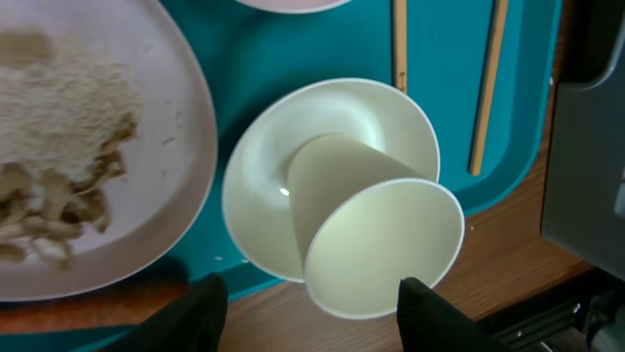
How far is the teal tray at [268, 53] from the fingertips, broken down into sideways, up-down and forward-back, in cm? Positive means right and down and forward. [-2.4, -5.7, +11.5]
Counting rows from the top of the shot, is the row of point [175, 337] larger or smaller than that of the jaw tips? larger
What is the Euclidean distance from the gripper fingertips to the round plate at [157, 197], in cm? 13.0
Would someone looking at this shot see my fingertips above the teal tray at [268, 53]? no
